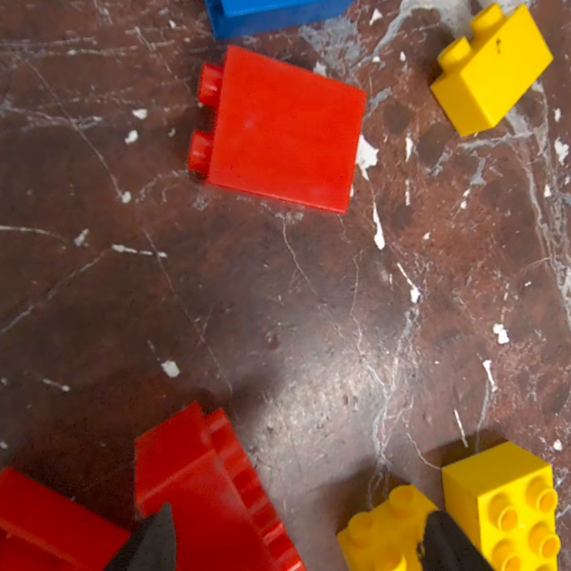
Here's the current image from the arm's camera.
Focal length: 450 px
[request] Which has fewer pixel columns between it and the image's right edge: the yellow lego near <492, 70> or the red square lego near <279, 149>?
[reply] the yellow lego
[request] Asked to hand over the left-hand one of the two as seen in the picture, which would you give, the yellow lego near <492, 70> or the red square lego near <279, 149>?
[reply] the red square lego
